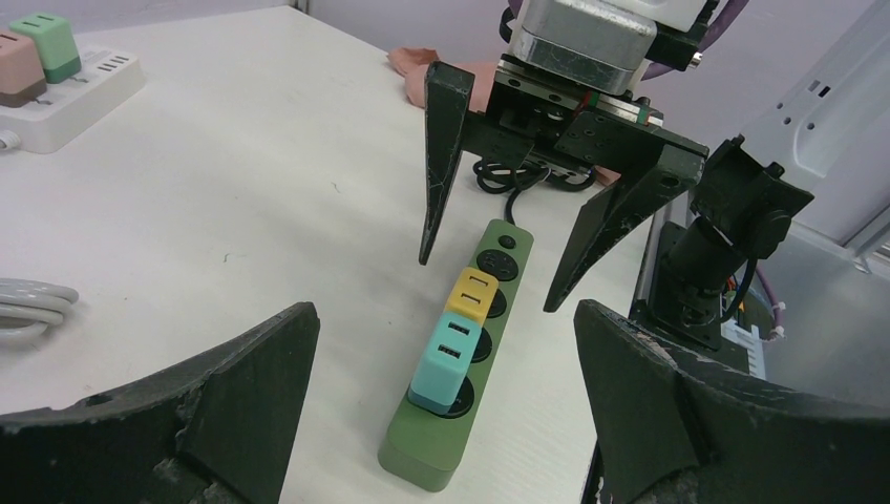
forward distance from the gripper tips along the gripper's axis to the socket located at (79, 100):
27.8 cm.
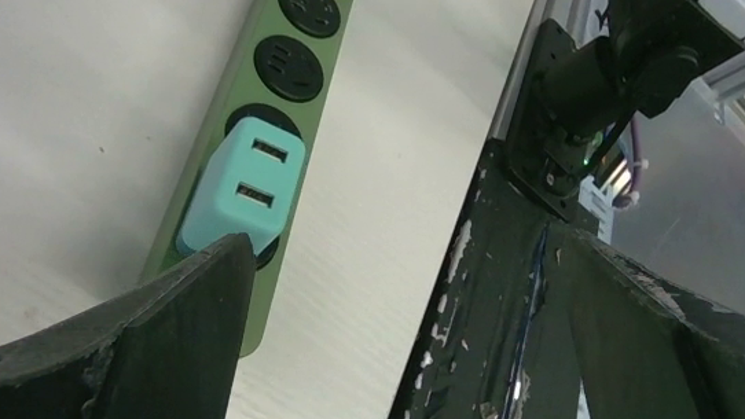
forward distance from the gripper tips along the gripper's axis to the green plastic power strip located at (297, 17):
17.1 cm.
